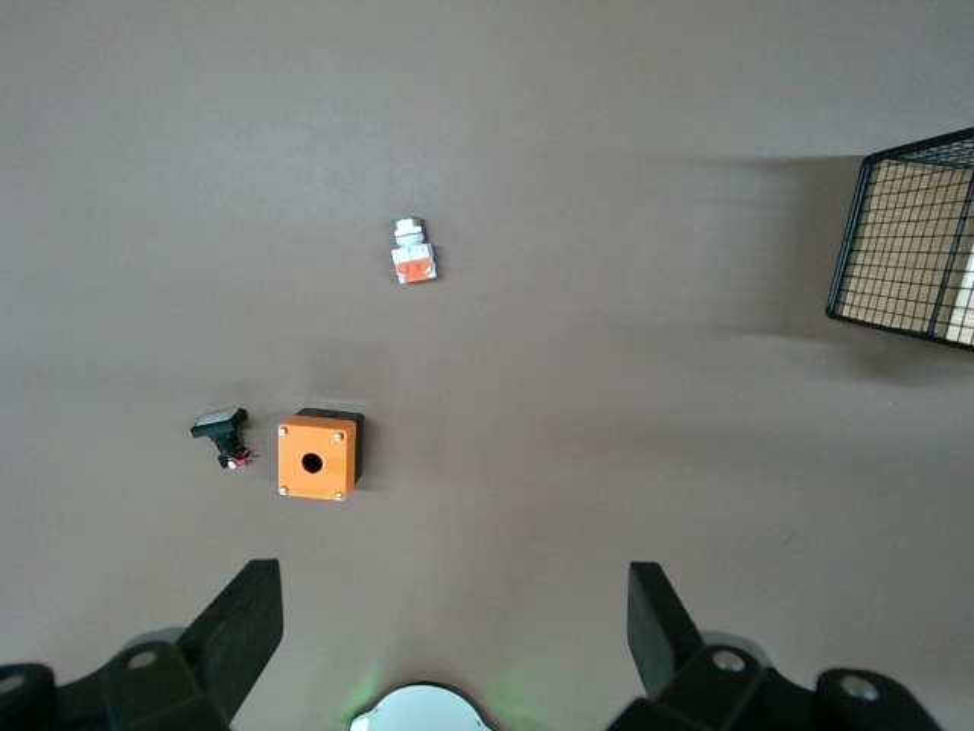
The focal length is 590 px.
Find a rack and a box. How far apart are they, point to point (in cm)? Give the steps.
Rack: pixel (912, 242), depth ≈ 51.4 cm
Box: pixel (317, 454), depth ≈ 59.7 cm
Offset in the image plane ≈ 58.1 cm
Depth offset = 59.7 − 51.4 = 8.3 cm
Total distance = √(offset in the image plane² + depth offset²) = √(58.1² + 8.3²) = 58.7 cm
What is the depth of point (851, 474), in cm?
63.0
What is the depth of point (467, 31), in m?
0.560
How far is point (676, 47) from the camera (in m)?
0.552
